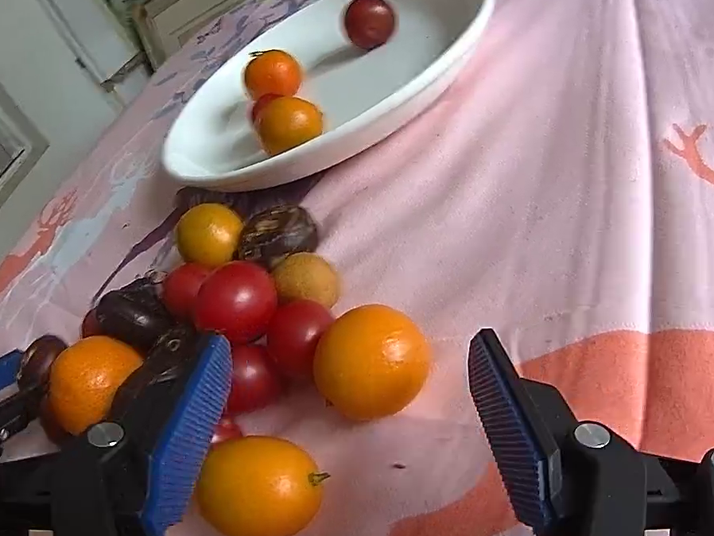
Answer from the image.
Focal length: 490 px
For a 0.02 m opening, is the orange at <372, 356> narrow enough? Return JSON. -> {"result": false}
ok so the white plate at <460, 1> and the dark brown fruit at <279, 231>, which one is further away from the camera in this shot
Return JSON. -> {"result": "white plate"}
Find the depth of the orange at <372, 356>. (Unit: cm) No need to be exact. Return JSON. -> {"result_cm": 14}
